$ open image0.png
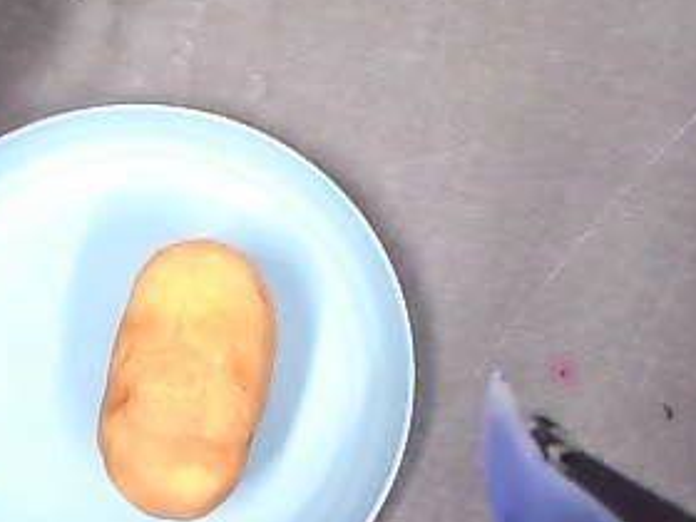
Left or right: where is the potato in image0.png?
left
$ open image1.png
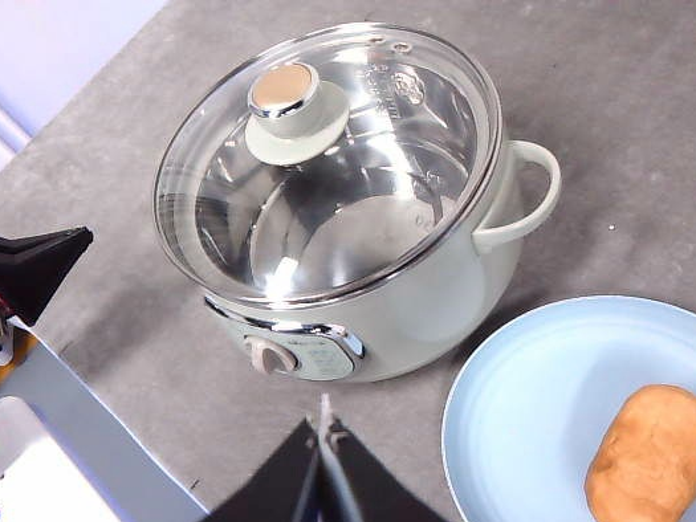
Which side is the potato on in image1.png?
right
